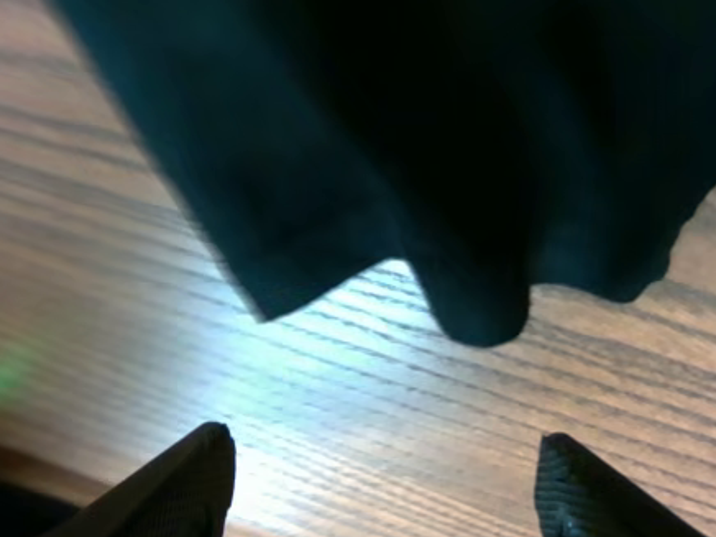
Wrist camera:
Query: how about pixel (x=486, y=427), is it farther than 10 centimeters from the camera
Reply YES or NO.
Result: YES
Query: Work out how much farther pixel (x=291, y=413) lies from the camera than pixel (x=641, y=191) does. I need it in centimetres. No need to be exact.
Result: ~6 centimeters
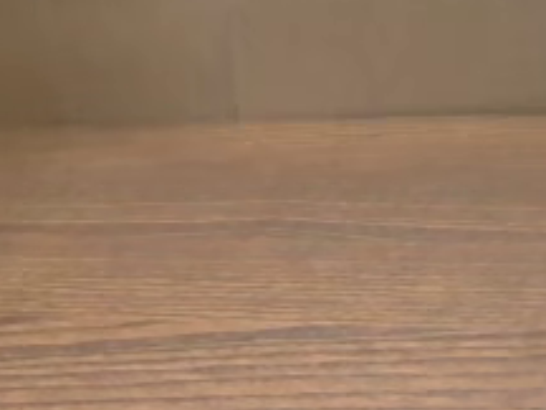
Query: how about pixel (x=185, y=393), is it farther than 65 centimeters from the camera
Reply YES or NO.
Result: NO
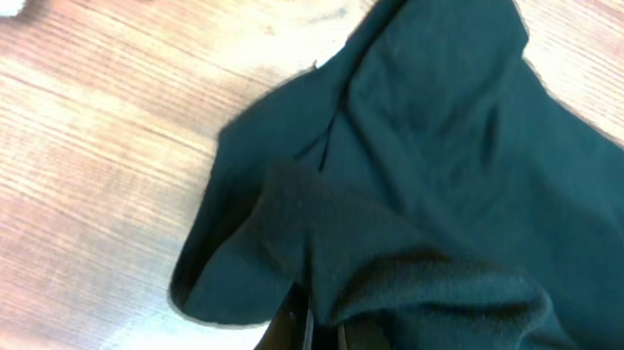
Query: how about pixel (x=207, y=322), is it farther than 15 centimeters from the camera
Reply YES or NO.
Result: YES
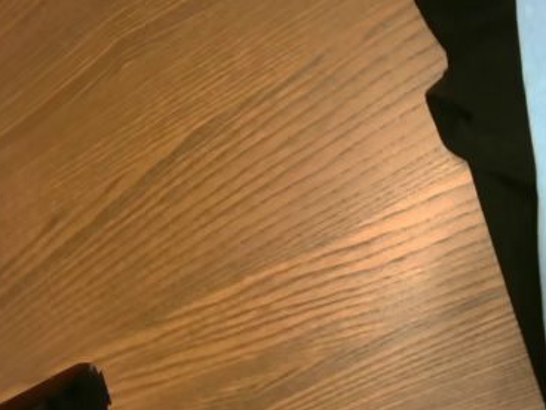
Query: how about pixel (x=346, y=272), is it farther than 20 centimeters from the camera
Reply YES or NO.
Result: YES
